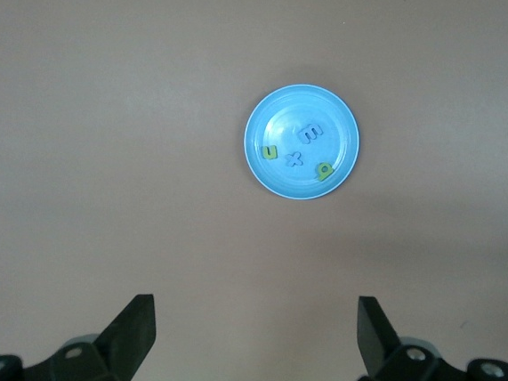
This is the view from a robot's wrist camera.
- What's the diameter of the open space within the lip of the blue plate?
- 0.19m
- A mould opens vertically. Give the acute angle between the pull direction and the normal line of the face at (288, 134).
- 2°
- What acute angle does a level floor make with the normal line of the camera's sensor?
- 80°
